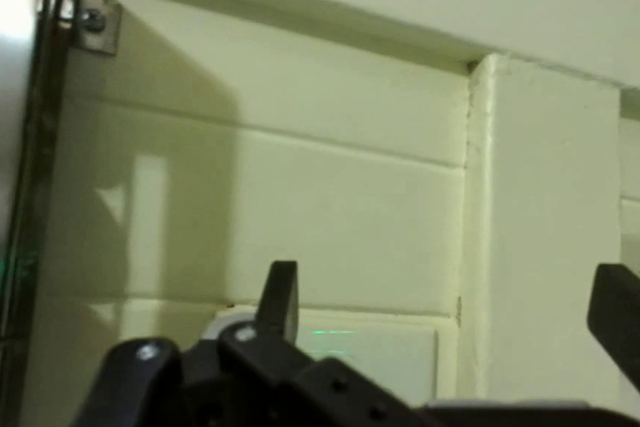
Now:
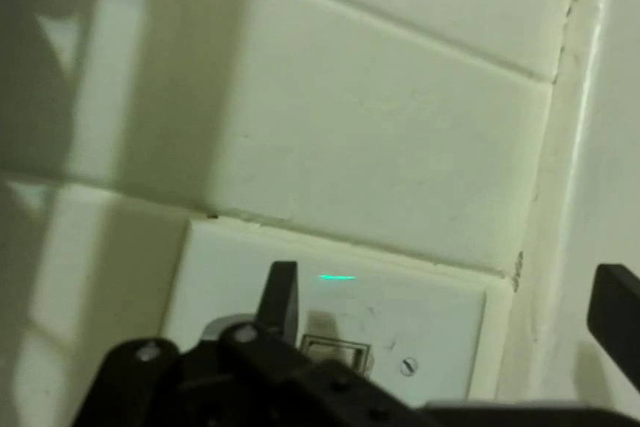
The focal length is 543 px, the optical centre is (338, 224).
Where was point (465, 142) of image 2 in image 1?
[405, 222]
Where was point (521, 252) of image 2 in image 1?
[459, 297]
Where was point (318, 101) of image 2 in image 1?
[294, 211]
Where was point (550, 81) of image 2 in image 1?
[462, 166]
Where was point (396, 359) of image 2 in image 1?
hidden
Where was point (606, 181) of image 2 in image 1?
[512, 236]
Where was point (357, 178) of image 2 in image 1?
[330, 262]
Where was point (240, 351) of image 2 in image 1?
on the gripper
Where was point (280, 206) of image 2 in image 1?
hidden
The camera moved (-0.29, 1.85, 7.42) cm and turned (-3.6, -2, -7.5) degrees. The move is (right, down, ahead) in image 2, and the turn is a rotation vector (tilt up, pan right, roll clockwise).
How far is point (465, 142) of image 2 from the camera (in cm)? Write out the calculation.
Same point in image 1: (405, 222)
Lens distortion: small
Without the rotation = (405, 222) rotated by (3.6, 2, 7.5) degrees = (426, 198)
Parallax in y = 198 − 142 = 56 px
Pixels from centre = 198 − 224 = -26 px
Depth = (focal length × move down − pixels from centre × move ahead) ÷ parallax = (543 × 1.85 − (-26) × 7.42) ÷ 56 = (1004.55 − (-192.92)) ÷ 56 = 1197.47 ÷ 56 = 21.4 cm
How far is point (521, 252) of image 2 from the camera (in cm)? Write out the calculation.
Same point in image 1: (459, 297)
Lens distortion: small
Without the rotation = (459, 297) rotated by (3.6, 2, 7.5) degrees = (470, 279)
Parallax in x = 470 − 521 = -51 px
Pixels from centre = 470 − 338 = 132 px
Depth = (focal length × move right − pixels from centre × move ahead) ÷ parallax = (543 × (-0.29) − 132 × 7.42) ÷ (-51) = (-157.47 − 979.44) ÷ (-51) = -1136.91 ÷ (-51) = 22.3 cm
